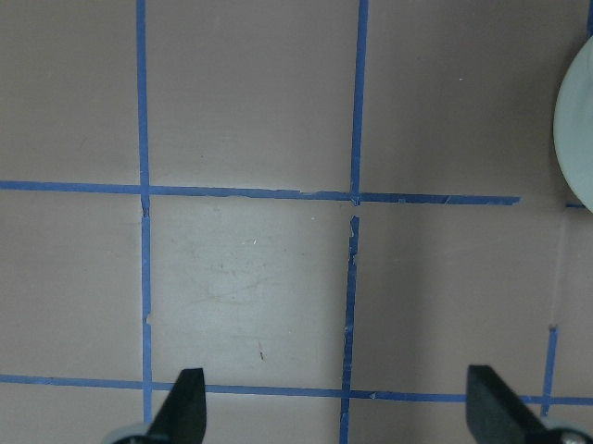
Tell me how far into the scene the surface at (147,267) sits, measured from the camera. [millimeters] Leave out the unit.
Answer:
498
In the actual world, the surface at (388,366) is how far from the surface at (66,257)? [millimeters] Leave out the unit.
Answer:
400
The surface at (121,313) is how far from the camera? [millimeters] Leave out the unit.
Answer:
507
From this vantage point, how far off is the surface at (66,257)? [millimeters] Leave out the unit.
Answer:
498
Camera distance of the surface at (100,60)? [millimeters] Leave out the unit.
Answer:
466
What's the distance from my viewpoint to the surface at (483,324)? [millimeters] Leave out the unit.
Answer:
500
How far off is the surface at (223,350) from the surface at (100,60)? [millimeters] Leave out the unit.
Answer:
355
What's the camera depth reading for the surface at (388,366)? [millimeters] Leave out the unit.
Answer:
509
